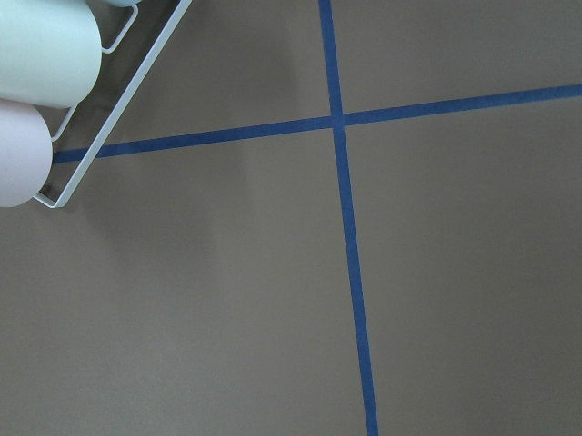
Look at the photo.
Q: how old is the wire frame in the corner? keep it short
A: Can't tell from a photo
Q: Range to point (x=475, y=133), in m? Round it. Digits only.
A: 0.35
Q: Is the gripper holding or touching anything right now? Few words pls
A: Can't tell, no gripper clearly visible
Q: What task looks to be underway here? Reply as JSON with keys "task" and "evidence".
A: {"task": "unclear", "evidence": "only white rounded objects by a white wire frame at the upper left, and a mostly empty grey surface with crossing blue lines; no action is visible"}
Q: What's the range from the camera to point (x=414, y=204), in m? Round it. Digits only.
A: 0.35
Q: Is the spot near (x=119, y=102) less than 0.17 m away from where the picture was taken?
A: no
